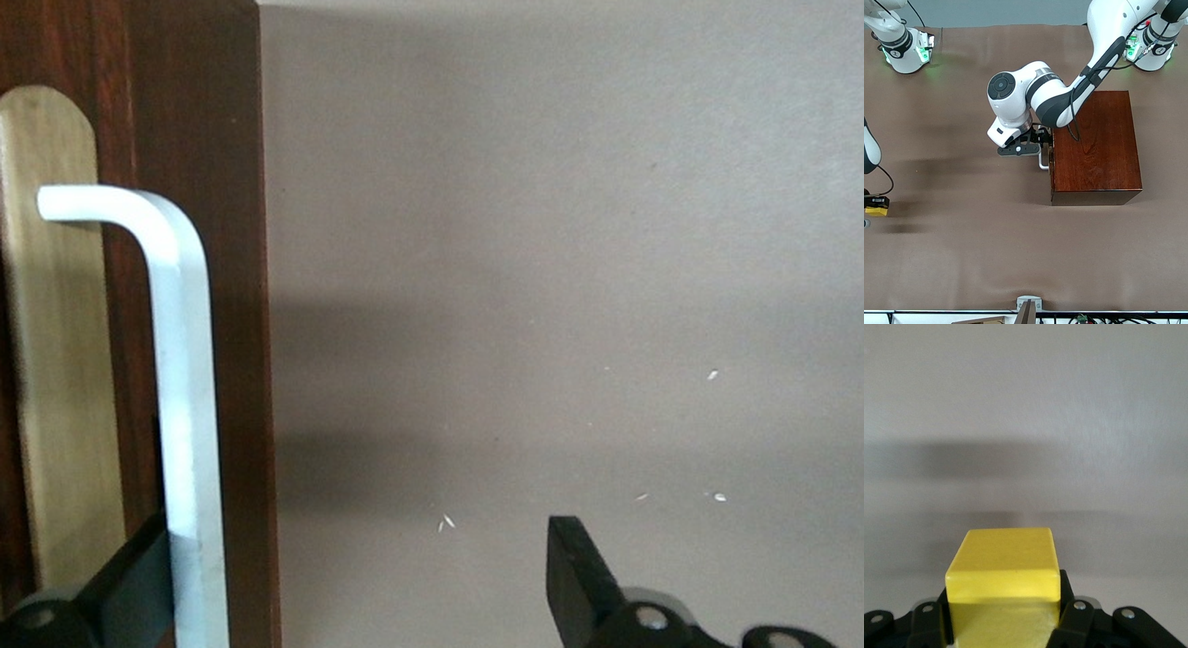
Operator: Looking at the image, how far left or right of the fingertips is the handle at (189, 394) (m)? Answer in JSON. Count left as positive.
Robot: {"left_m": 0.034}
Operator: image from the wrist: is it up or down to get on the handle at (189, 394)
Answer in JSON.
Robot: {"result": "up"}
